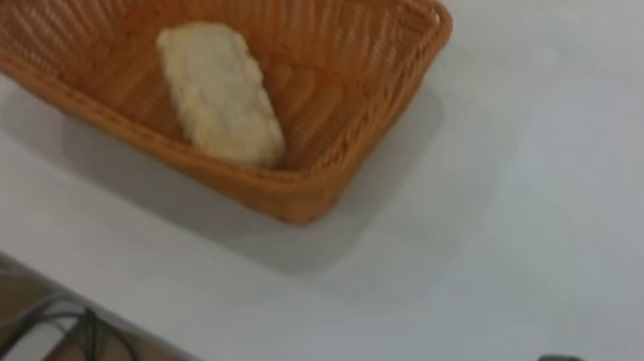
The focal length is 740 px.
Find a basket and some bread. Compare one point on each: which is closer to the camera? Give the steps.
Basket: at (351, 73), depth ≈ 56.6 cm
Bread: at (220, 92), depth ≈ 49.9 cm
Comparison: 49.9 < 56.6
Answer: bread
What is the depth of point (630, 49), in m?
0.613
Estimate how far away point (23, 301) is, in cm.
134.7
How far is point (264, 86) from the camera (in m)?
0.569
